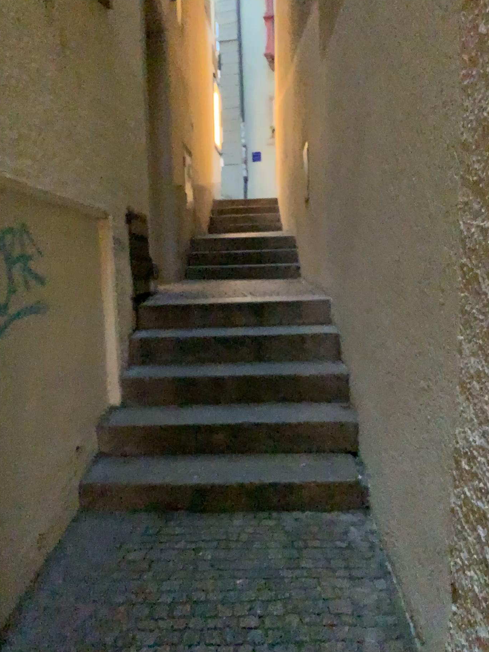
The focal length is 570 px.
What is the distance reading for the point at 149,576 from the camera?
7.02ft

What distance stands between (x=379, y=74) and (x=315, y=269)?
2778 mm

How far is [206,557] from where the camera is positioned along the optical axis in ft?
7.36

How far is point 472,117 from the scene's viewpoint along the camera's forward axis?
124cm

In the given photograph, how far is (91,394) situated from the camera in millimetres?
3106

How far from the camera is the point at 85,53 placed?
2.86 meters

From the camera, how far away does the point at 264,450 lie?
289 cm

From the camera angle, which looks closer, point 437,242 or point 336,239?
point 437,242

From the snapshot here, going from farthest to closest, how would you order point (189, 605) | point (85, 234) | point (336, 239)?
point (336, 239)
point (85, 234)
point (189, 605)

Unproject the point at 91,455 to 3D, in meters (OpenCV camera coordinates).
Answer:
(-0.79, 0.67, 2.94)

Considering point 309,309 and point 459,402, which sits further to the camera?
point 309,309

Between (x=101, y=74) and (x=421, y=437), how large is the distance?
2.70 metres

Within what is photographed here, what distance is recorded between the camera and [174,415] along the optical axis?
3.00 m

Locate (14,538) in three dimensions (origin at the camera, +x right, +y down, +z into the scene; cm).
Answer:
(-83, 76, 206)

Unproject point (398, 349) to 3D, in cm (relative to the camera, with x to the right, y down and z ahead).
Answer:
(51, 8, 191)

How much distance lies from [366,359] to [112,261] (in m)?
1.78

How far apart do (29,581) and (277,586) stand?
0.92 metres

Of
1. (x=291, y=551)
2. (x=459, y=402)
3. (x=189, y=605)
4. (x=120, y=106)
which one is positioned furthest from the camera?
(x=120, y=106)

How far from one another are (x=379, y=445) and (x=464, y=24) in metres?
1.54

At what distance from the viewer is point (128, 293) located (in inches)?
152

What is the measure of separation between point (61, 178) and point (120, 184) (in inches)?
51.2

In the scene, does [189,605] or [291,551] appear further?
[291,551]

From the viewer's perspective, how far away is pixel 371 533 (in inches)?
92.2
